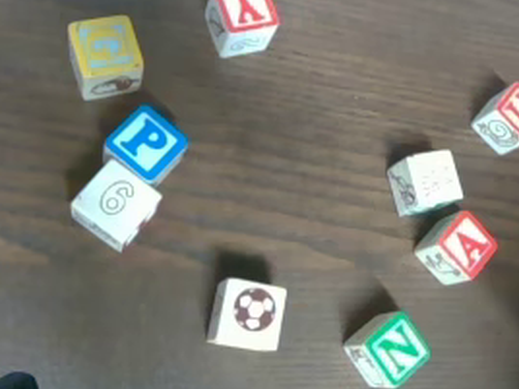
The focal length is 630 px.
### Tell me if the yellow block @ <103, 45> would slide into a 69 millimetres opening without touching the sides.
Yes.

